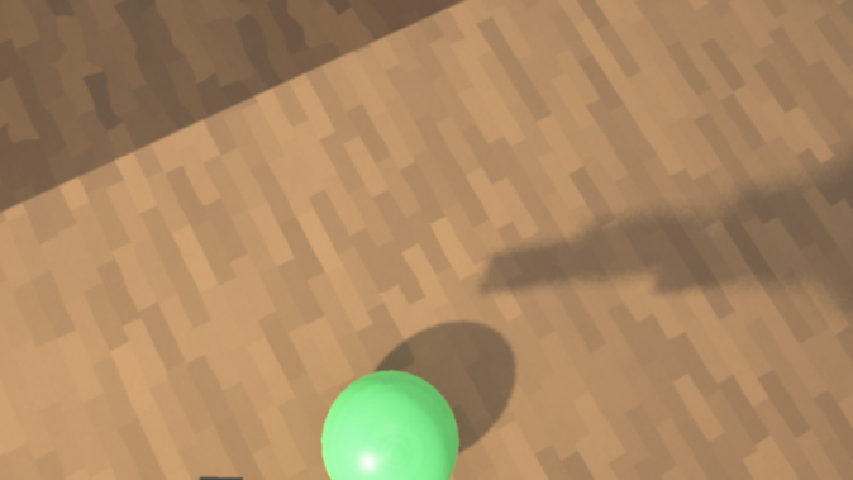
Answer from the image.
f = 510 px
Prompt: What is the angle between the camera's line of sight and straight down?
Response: about 14°

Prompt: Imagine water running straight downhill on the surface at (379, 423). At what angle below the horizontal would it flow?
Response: about 24°

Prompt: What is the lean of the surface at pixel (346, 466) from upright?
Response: about 47°

